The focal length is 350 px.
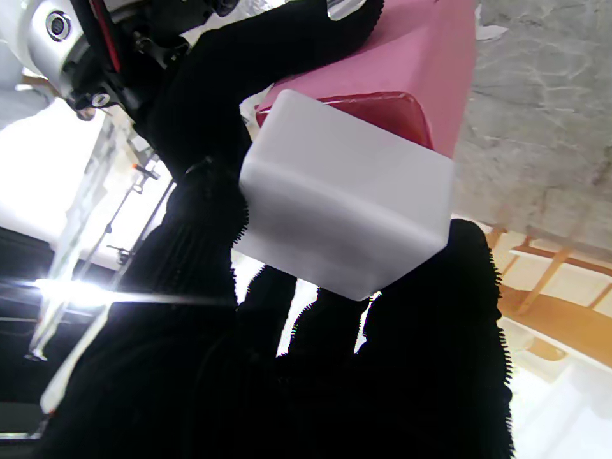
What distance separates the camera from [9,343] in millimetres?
2760

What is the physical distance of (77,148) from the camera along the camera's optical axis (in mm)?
2902

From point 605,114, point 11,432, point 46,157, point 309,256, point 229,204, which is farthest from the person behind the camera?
point 46,157

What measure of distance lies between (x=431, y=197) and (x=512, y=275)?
50.3 cm

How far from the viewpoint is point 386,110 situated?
11.0cm

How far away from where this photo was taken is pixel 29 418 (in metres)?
2.302

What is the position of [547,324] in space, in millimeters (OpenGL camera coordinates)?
(297, -118, -443)

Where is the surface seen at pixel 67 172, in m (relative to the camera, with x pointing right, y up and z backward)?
(-2.142, 0.511, -2.998)

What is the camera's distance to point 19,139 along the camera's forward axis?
266.9cm

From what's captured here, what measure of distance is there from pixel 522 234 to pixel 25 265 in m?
3.901

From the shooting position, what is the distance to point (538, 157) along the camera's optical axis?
1.098ft

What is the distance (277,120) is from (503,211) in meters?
0.487

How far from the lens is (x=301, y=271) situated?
12.9cm

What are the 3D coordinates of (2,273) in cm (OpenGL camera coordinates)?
(-270.3, -38.9, -292.2)

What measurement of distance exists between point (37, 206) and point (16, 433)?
1.913 meters

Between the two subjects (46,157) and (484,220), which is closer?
(484,220)

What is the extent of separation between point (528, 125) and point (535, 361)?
28.1 centimetres

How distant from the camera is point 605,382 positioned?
370 mm

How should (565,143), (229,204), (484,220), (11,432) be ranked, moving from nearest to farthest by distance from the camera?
1. (229,204)
2. (565,143)
3. (484,220)
4. (11,432)

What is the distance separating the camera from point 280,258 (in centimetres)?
12.5

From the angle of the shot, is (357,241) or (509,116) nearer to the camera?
(357,241)

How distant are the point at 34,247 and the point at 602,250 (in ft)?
13.346

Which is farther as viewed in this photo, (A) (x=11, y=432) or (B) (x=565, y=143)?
(A) (x=11, y=432)
